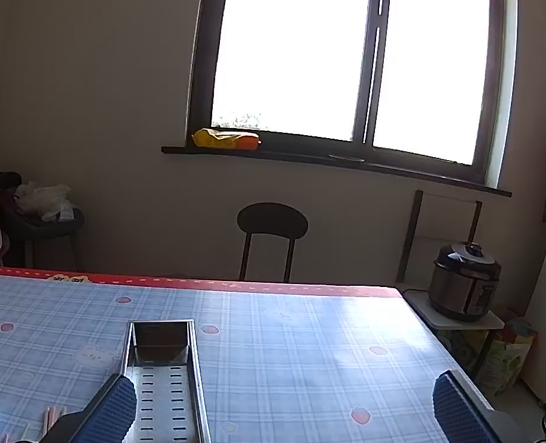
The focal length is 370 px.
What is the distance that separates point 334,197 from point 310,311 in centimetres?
87.3

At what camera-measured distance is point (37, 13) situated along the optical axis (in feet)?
3.65

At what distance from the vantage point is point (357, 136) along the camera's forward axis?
1.54 meters

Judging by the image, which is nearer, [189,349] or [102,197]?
[189,349]

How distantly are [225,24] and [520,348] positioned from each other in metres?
1.96

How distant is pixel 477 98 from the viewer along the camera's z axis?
5.105ft

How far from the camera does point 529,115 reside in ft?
4.70

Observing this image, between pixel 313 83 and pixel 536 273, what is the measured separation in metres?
1.55

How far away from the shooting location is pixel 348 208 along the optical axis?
1.48 meters

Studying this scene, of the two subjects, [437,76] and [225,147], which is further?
[437,76]

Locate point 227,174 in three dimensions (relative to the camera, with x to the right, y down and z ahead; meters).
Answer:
(-0.171, -0.180, 1.390)

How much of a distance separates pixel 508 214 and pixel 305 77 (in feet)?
3.83

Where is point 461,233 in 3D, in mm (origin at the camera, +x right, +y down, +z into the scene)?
(881, 37, 1566)

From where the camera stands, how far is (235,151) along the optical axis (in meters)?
1.36

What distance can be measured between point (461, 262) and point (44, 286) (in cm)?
130.1

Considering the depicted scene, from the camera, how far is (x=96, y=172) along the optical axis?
4.346 feet

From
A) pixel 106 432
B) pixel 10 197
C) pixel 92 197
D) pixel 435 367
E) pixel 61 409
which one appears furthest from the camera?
pixel 92 197

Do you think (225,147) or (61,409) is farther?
(225,147)

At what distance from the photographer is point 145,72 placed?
1268mm

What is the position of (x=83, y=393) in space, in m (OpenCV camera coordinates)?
(-0.241, 0.208, 0.380)

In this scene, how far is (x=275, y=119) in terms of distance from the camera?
4.891ft

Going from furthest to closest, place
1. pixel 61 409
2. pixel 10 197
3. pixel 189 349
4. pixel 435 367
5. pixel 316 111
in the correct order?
pixel 316 111 → pixel 10 197 → pixel 435 367 → pixel 189 349 → pixel 61 409

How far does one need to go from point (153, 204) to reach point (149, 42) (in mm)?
644
